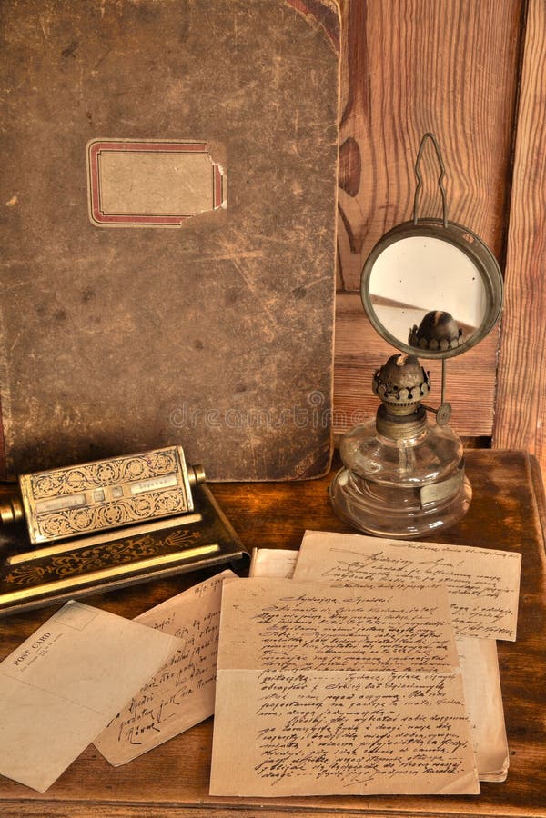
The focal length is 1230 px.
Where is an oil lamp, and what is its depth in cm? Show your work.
Pixel: (423, 322)
Opposite edges: (393, 534), (434, 136)
Size in pixels = sqrt((434 - 393)^2 + (534 - 136)^2) = 400 px
Actual size: about 25.7 cm
Depth = focal length * actual size / size in pixels = 1230 * 25.7 / 400 = 79.0 cm
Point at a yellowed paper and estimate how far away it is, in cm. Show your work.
Pixel: (338, 693)
Opposite edges: (217, 671), (465, 716)
Size in pixels = sqrt((465 - 217)^2 + (716 - 671)^2) = 252 px
Actual size: about 13.3 cm
Depth = focal length * actual size / size in pixels = 1230 * 13.3 / 252 = 64.9 cm
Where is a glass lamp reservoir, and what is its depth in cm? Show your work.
Pixel: (401, 462)
Opposite edges: (399, 536), (401, 353)
Size in pixels = sqrt((401 - 399)^2 + (536 - 353)^2) = 183 px
Actual size: about 12.0 cm
Depth = focal length * actual size / size in pixels = 1230 * 12.0 / 183 = 80.7 cm
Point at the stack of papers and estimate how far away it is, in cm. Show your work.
Pixel: (397, 578)
Opposite edges: (214, 750), (520, 567)
Size in pixels = sqrt((520 - 214)^2 + (750 - 567)^2) = 357 px
Actual size: about 20.7 cm
Depth = focal length * actual size / size in pixels = 1230 * 20.7 / 357 = 71.3 cm
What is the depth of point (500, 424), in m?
0.924
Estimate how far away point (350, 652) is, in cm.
67.5
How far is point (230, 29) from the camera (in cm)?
75.5
